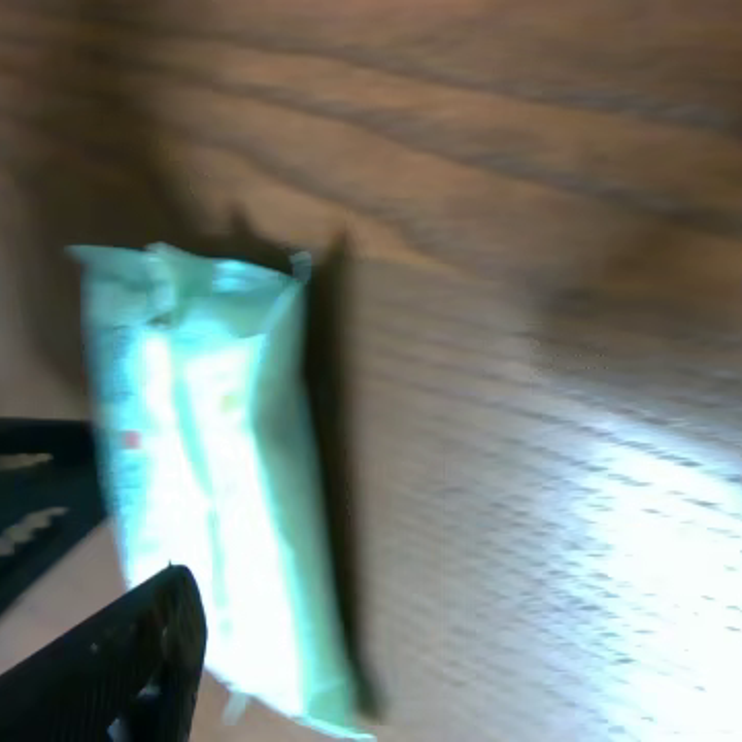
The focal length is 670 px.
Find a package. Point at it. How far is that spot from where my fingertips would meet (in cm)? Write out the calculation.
Where the fingertips would meet: pixel (468, 613), depth ≈ 9.5 cm
Package: pixel (194, 320), depth ≈ 15.4 cm
Ahead = object depth - fingertip depth = 15.4 - 9.5 = 5.9 cm
Right of the fingertips ≈ -6.3 cm
Down from the fingertips ≈ -4.6 cm
Distance = √(ahead² + right² + down²) = √(5.9² + (-6.3)² + (-4.6)²) = 9.8 cm
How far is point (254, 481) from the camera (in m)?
0.15
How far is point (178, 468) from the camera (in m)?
0.16
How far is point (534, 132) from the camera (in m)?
0.12
